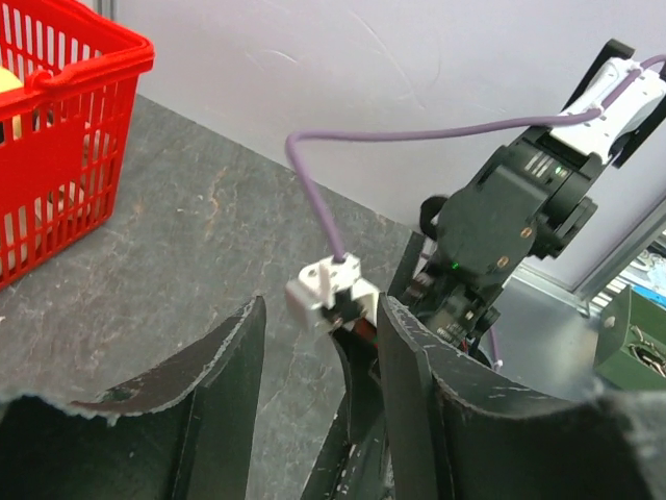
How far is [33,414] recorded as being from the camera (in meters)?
0.036

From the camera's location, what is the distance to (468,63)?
0.683 meters

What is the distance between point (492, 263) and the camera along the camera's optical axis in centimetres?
26.6

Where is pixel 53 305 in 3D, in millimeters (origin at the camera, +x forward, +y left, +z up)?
(478, 303, -60)

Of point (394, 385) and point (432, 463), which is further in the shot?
point (394, 385)

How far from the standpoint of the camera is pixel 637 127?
1.539ft

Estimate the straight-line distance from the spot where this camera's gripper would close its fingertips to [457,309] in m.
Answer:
0.202

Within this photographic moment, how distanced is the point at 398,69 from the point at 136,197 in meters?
0.451

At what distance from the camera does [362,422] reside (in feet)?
1.259

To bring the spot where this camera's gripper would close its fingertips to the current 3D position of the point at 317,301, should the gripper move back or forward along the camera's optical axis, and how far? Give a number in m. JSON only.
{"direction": "forward", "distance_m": 0.130}

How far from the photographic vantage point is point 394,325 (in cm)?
11.4

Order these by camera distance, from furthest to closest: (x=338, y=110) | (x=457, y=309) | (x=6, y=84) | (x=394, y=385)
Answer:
(x=338, y=110) → (x=6, y=84) → (x=457, y=309) → (x=394, y=385)

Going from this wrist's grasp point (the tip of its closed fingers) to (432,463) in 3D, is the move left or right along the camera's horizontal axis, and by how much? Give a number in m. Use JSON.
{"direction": "right", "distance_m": 0.021}

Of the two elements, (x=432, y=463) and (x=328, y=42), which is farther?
(x=328, y=42)

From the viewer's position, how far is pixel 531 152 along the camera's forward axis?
0.343 meters

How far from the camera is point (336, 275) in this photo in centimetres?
27.4

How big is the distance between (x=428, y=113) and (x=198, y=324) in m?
0.495

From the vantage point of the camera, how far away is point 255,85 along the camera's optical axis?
2.696 feet

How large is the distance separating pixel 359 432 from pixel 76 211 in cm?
39.6

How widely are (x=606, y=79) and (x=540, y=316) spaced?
1.401 ft

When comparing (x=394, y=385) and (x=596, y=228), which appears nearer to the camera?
(x=394, y=385)

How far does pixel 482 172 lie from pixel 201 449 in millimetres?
325

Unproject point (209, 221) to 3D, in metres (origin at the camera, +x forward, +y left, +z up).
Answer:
(0.656, 0.181, 0.042)

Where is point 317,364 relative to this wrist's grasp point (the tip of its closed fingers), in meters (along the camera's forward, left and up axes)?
(0.387, 0.014, -0.117)

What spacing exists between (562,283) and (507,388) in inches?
32.89

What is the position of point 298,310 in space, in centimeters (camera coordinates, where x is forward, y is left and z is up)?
(29.3, 2.3, -4.0)

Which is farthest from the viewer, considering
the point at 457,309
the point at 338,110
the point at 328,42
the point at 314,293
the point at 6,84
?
the point at 338,110
